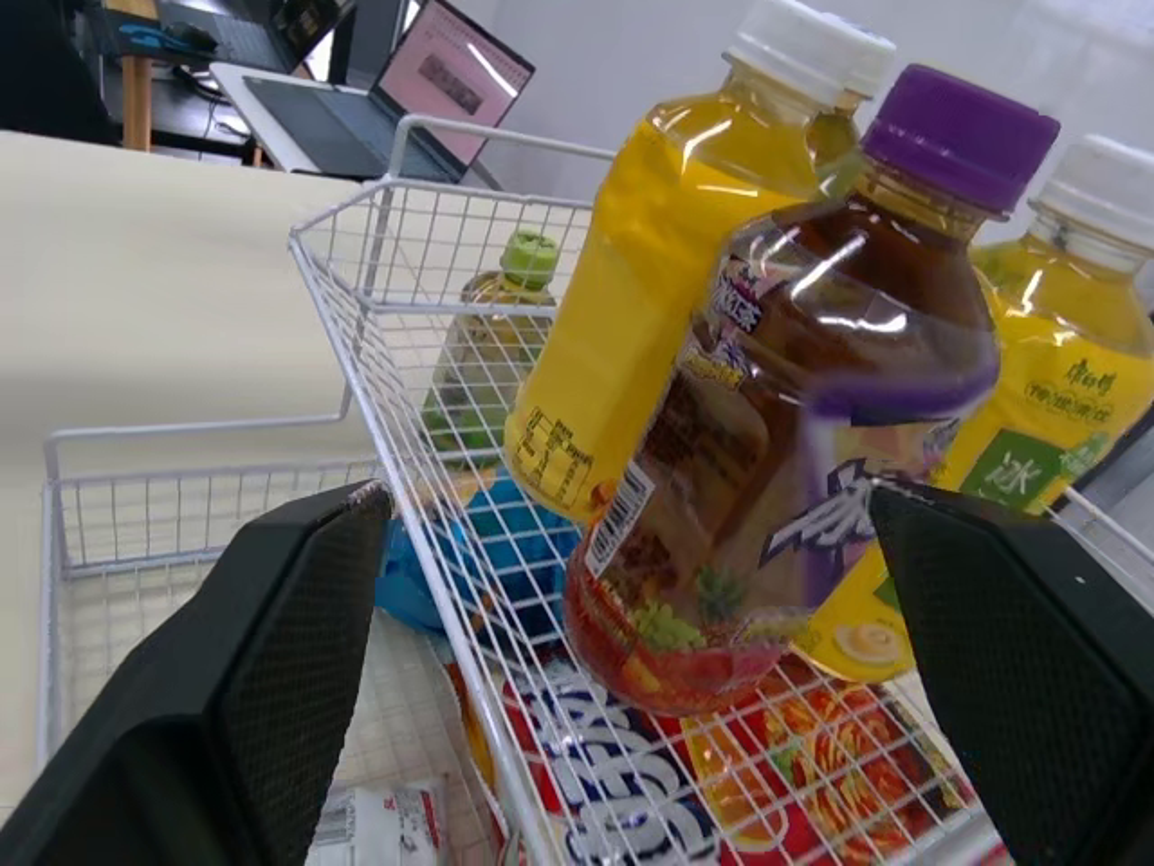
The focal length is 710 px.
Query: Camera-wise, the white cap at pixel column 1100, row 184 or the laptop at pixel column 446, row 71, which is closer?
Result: the white cap
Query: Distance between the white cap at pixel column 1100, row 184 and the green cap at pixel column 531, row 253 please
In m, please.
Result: approximately 0.257 metres
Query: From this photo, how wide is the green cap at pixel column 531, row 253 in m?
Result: approximately 0.027 metres
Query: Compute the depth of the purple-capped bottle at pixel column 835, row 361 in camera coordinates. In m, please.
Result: approximately 0.125 metres
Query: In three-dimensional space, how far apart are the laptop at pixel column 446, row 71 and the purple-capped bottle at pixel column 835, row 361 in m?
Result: approximately 1.214 metres
